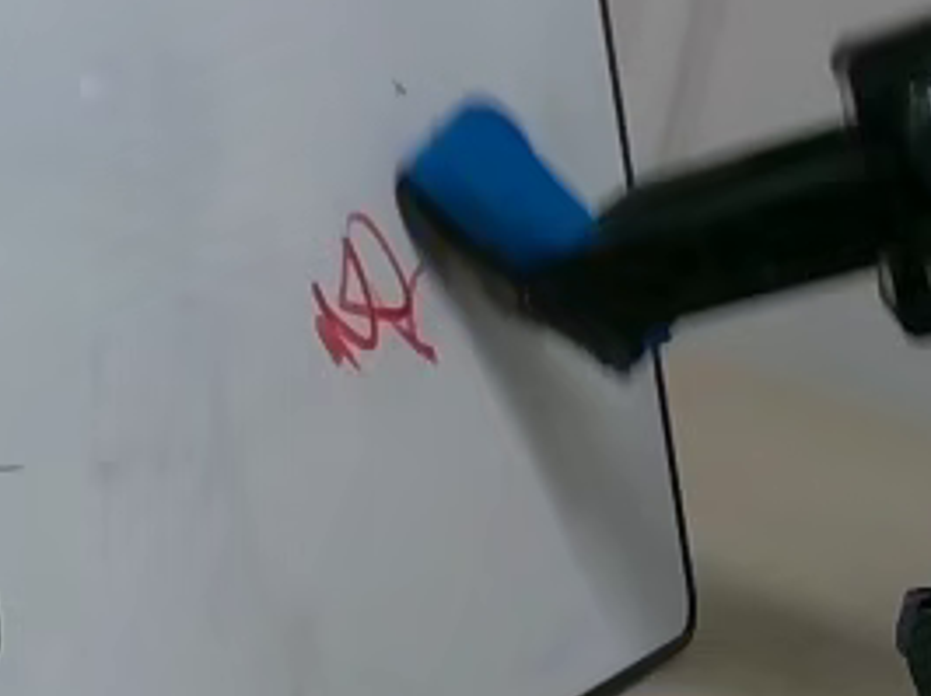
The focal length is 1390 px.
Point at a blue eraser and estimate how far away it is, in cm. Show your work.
Position in the image: (481, 176)
Opposite edges: (438, 128), (552, 260)
Apparent size = √((552 - 438)² + (260 - 128)²) = 174 px
Actual size ≈ 3.6 cm
Depth = focal length · actual size / apparent size = 1390 · 3.6 / 174 = 28.8 cm
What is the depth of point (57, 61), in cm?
21.0
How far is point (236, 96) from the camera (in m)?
0.243
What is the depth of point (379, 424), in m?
0.270
